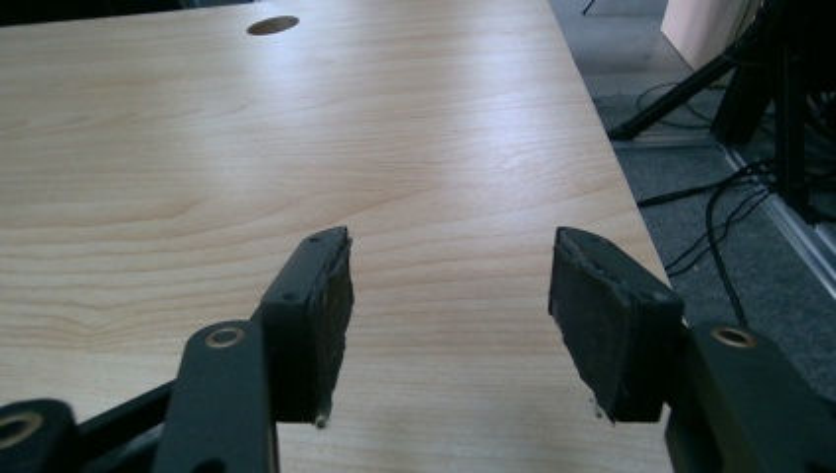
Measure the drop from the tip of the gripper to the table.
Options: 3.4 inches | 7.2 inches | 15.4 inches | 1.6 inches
1.6 inches
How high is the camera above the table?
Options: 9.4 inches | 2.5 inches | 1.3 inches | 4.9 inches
4.9 inches
